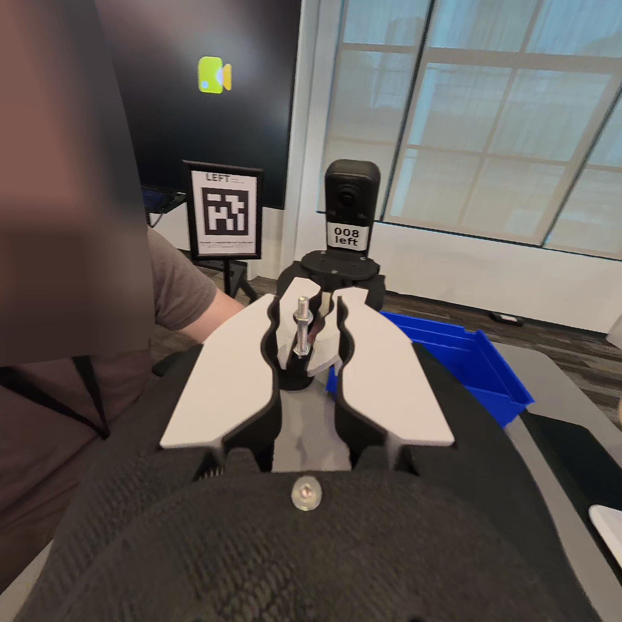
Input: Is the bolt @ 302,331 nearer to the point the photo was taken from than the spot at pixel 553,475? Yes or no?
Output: yes
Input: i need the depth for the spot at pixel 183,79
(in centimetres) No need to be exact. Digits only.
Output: 128
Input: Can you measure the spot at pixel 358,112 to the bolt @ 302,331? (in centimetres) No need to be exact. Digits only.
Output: 299
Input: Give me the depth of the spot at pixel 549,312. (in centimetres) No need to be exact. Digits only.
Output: 268
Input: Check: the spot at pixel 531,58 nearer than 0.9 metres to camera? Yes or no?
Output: no
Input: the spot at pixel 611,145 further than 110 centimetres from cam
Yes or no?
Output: yes
